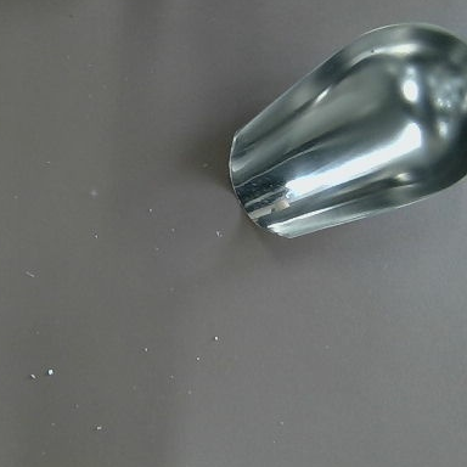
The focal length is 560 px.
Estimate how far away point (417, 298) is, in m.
0.329
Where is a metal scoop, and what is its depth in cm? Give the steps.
Location: (372, 136)
Opposite edges: (378, 30), (428, 195)
Apparent size = sqrt((428 - 378)^2 + (195 - 30)^2) = 172 px
Physical size ≈ 8.8 cm
Depth = focal length * physical size / apparent size = 560 * 8.8 / 172 = 28.7 cm
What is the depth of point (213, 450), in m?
0.327
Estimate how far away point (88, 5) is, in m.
0.364
